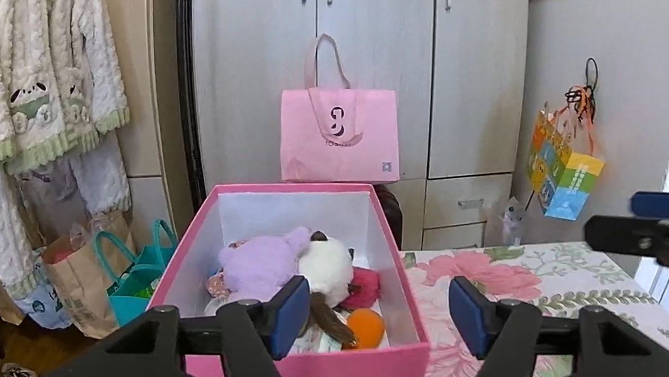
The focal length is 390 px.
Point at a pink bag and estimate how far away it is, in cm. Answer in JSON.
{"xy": [338, 135], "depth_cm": 100.2}
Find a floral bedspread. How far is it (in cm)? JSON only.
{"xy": [560, 277], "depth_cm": 48.9}
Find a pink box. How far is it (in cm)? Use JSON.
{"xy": [235, 212], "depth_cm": 47.3}
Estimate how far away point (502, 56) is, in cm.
115.0
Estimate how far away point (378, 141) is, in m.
1.016
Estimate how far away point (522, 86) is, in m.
1.208
